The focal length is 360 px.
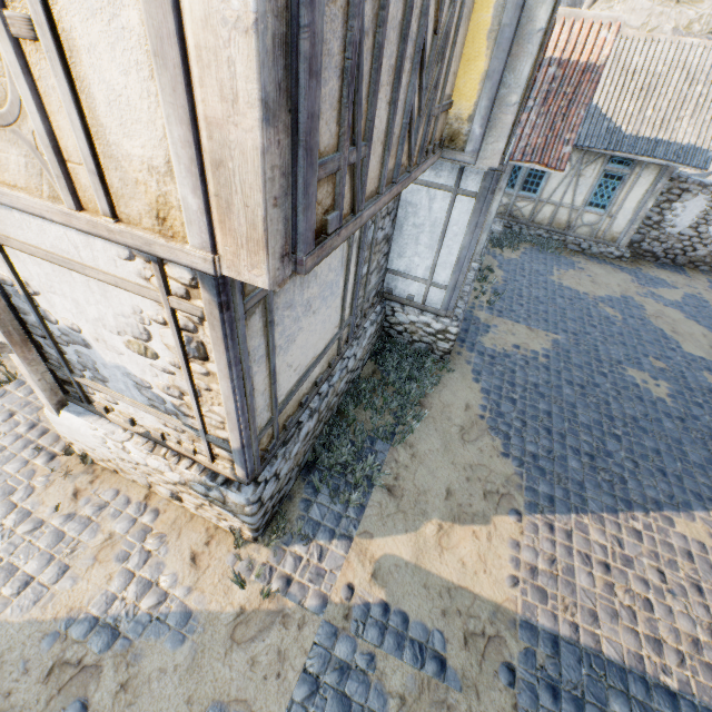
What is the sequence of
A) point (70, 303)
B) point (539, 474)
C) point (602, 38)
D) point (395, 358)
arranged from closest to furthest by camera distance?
point (70, 303) → point (539, 474) → point (395, 358) → point (602, 38)

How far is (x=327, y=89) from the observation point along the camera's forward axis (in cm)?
189

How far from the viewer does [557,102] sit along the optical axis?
906 cm

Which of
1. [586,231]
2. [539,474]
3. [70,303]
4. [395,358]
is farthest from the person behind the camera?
[586,231]

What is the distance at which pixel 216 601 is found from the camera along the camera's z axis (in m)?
4.25

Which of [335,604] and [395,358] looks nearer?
[335,604]

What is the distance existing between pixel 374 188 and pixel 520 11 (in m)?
3.29

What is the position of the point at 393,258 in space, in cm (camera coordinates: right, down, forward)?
(76, -199, 729)

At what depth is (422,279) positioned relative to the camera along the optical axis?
729 centimetres

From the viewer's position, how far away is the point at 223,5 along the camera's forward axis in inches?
53.4

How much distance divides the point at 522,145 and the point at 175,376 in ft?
33.1

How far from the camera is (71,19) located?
5.28ft

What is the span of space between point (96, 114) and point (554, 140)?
10.5m

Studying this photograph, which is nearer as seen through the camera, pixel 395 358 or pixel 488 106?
pixel 488 106

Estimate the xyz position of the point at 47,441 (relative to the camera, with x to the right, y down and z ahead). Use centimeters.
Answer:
(-478, 132, 552)

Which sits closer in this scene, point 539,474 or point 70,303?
point 70,303

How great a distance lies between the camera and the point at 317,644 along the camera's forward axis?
4.05 meters

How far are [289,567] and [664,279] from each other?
15723 millimetres

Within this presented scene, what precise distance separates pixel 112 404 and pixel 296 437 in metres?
2.36

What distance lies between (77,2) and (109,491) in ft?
17.8

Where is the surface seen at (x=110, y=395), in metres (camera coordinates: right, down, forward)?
(-2.97, 0.48, 4.30)

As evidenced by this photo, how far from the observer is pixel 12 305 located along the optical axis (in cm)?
393

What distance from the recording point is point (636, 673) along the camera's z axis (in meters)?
4.20
